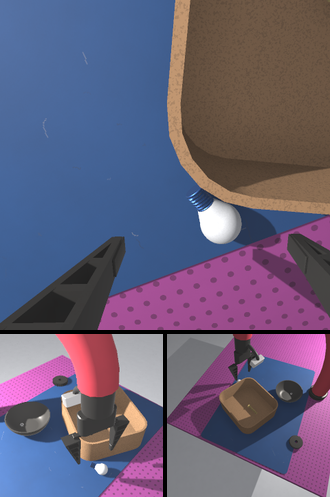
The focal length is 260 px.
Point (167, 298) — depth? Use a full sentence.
Point (167, 298) lies at roughly 217 millimetres from the camera.
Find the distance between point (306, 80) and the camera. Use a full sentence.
As far as I can tell, point (306, 80) is 160 millimetres from the camera.
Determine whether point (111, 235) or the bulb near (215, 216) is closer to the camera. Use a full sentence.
Of point (111, 235) and the bulb near (215, 216), the one in front from the camera's view is the bulb near (215, 216).
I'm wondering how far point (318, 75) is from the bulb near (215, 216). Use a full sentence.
The Euclidean distance from the bulb near (215, 216) to point (318, 75) measures 112 millimetres.
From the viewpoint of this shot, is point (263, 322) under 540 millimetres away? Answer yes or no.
yes
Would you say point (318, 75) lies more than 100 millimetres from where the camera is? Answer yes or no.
yes
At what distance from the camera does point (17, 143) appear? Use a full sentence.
Point (17, 143) appears at a camera distance of 183 millimetres.
